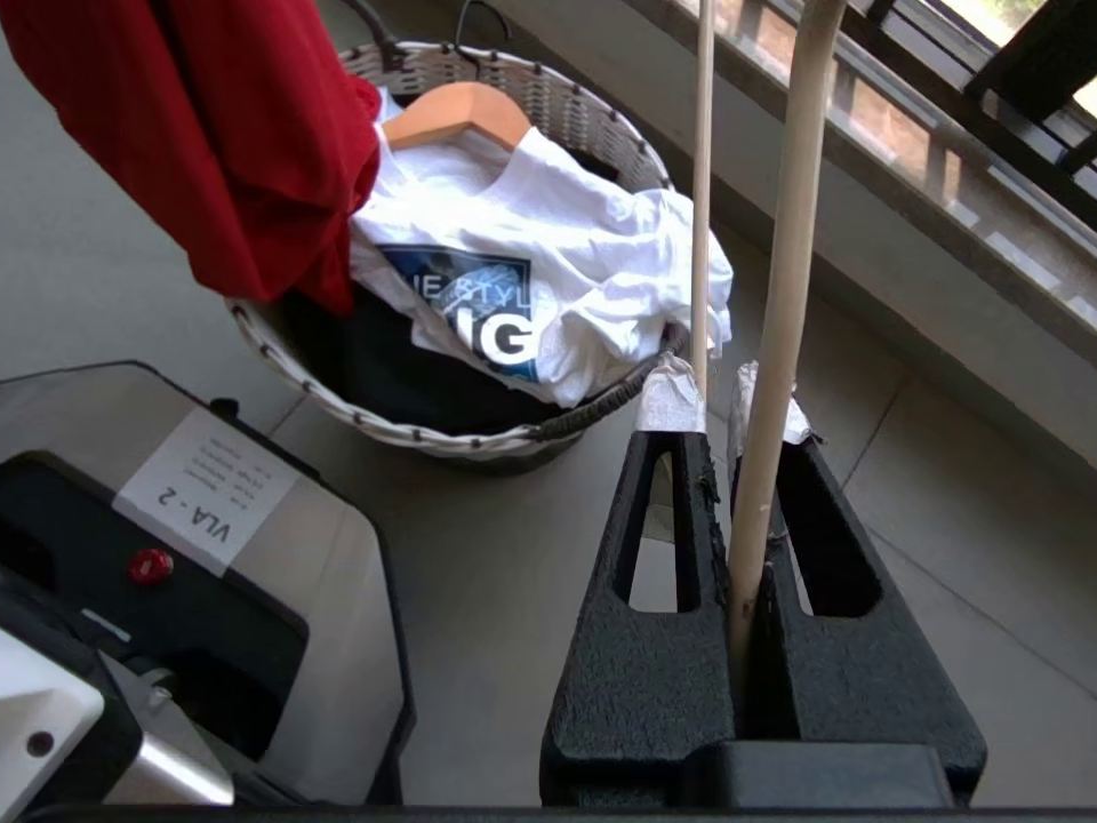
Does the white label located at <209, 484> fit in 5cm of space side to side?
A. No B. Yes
A
